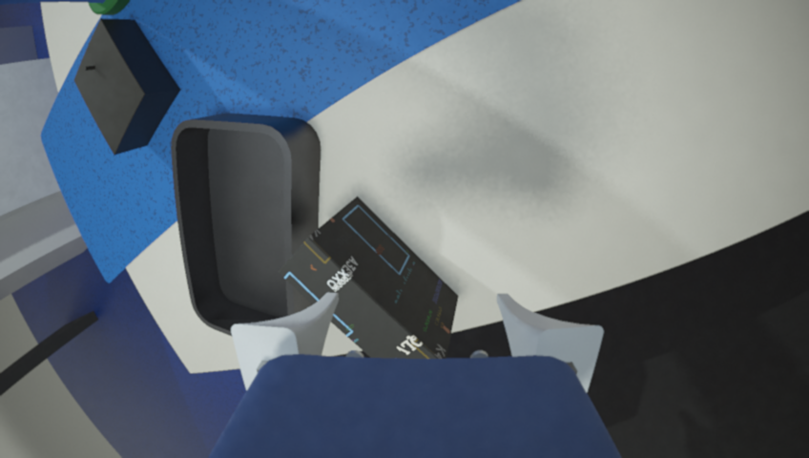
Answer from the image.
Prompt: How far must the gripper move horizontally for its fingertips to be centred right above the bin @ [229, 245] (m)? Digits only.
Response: 0.168

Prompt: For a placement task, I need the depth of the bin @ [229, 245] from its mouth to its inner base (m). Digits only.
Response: 0.041

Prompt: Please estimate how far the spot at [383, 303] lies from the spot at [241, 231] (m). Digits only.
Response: 0.173

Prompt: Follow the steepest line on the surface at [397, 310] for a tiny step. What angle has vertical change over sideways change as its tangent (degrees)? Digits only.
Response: 90

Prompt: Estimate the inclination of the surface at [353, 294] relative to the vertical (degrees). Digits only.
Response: 90

